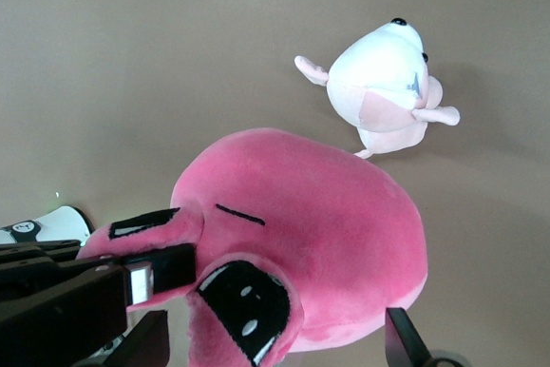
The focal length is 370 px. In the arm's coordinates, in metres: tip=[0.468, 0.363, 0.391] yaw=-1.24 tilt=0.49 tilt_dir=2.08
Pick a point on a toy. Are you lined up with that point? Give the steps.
Toy: at (318, 236)
Where the gripper would land: (277, 315)
Gap right in the picture ~ 0.003 m
Gap up in the picture ~ 0.025 m
Picture right, in the arm's axes = (cos(yaw), sin(yaw)) = (cos(-1.24), sin(-1.24)) = (0.325, -0.946)
Picture up, in the arm's axes = (-sin(yaw), cos(yaw)) = (0.946, 0.325)
Move = gap right * picture right + gap up * picture up = 0.003 * (0.325, -0.946) + 0.025 * (0.946, 0.325) = (0.025, 0.005) m
Target = tip + move = (0.468, 0.363) + (0.025, 0.005) = (0.493, 0.368) m
Distance to move = sqrt(0.025**2 + 0.005**2) = 0.025 m
Lined up (within 0.02 m)? 0.025 >= 0.02, so no
